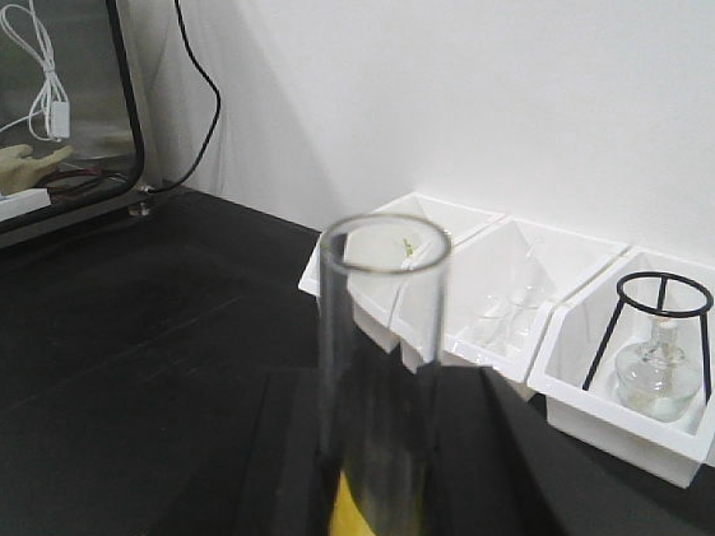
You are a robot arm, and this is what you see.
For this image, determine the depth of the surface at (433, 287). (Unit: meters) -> 0.10
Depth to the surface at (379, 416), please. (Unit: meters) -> 0.10
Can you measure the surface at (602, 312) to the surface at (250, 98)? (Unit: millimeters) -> 709
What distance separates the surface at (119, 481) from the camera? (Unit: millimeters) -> 585
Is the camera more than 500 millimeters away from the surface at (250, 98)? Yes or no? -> yes
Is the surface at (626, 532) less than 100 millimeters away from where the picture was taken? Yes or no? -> yes
